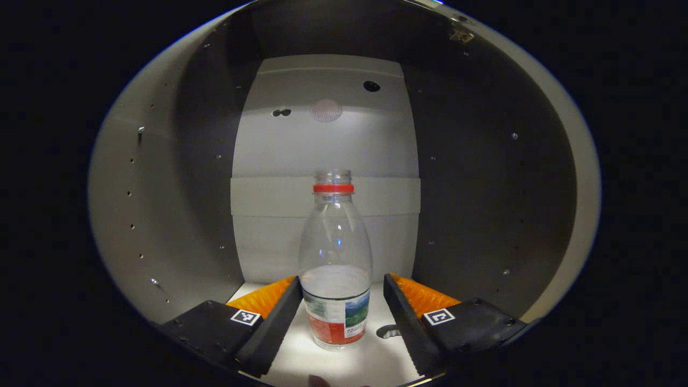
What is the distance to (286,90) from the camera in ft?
0.902

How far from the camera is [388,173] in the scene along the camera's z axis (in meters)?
0.297

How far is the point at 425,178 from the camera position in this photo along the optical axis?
0.283m

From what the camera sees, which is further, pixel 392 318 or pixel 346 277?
pixel 392 318

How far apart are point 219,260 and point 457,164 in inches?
15.44

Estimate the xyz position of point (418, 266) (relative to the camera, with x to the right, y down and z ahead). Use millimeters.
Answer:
(150, 160, 291)

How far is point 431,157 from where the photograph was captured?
26.2 cm

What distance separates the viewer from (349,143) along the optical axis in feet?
0.948

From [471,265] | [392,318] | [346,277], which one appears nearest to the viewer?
[346,277]

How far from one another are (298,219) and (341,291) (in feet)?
0.615

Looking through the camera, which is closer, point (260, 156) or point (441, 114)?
point (441, 114)

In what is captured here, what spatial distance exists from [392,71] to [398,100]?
0.119 m

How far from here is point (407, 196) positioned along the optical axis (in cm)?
29.9

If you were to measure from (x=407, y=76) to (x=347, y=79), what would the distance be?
147 mm

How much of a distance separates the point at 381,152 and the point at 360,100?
0.131m

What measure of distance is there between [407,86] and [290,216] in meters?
0.404

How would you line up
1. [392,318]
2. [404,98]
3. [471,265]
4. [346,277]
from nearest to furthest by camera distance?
[346,277], [471,265], [392,318], [404,98]

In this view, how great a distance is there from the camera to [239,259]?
0.874ft

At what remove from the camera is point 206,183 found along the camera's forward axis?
187 mm

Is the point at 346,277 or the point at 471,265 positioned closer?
the point at 346,277

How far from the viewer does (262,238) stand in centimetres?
26.9

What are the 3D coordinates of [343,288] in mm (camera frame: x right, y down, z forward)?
(0, 75, 107)

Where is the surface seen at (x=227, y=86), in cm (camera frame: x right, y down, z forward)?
(-19.6, -21.0, 18.2)
